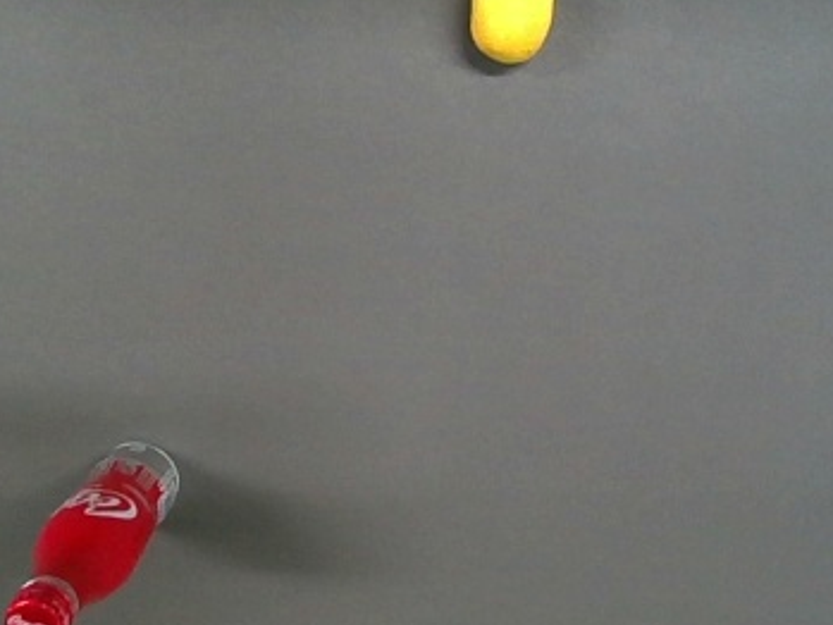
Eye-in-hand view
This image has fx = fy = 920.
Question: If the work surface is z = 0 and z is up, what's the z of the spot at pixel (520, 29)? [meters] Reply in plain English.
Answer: Its height is 0.050 m.

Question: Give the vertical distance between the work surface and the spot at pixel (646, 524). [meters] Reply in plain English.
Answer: It's 0.000 m up.

